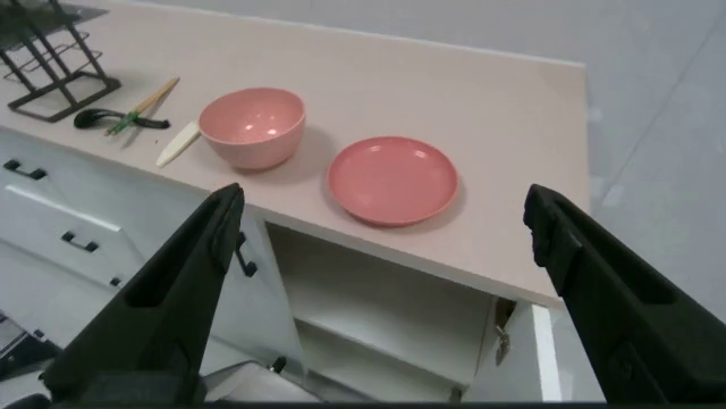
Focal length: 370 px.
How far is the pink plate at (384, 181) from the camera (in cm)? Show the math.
Actual size ~ 16.9 cm
Endpoints: (328, 181), (457, 181)
Size in pixels = 457 - 328 = 129 px
Distance = focal length * actual size / size in pixels = 370 * 16.9 / 129 = 48.5 cm
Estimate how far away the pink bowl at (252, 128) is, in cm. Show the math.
Actual size ~ 14.7 cm
Endpoints: (200, 128), (303, 128)
Size in pixels = 303 - 200 = 103 px
Distance = focal length * actual size / size in pixels = 370 * 14.7 / 103 = 52.8 cm
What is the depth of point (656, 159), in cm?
83.1
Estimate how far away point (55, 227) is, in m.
0.983
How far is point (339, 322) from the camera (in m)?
0.762
